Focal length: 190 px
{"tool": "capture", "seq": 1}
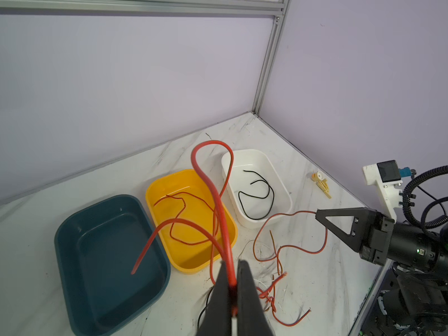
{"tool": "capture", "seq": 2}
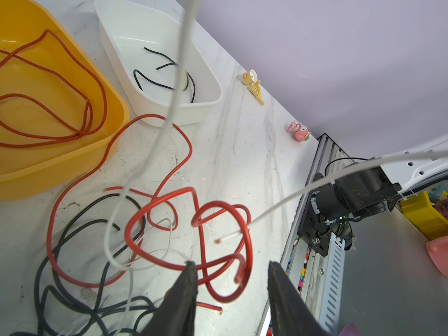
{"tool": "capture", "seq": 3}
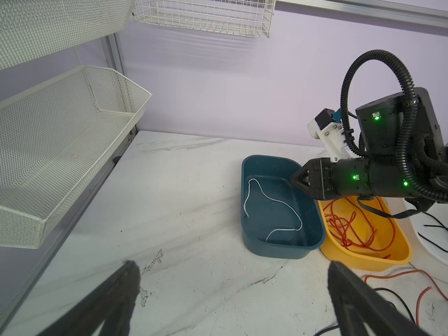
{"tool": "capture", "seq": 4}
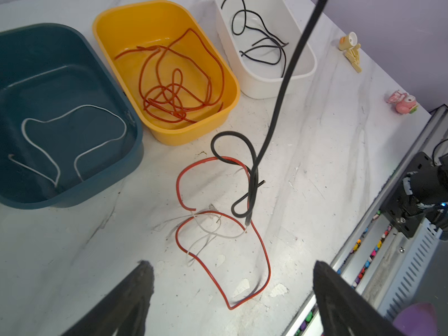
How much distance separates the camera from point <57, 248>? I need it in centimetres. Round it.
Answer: 26
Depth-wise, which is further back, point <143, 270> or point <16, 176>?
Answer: point <16, 176>
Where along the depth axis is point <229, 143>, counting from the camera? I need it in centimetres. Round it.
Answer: 35
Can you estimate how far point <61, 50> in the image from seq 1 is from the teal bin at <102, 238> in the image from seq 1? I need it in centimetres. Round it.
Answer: 39
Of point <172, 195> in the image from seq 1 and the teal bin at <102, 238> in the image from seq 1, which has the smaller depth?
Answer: teal bin at <102, 238> in the image from seq 1
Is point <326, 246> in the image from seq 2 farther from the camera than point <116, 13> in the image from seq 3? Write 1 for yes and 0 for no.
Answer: 1
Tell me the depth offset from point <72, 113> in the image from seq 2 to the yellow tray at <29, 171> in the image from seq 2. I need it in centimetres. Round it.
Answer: -10
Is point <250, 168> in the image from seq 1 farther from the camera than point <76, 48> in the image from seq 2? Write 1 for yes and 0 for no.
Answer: 1
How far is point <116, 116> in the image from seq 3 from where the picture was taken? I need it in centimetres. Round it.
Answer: 46
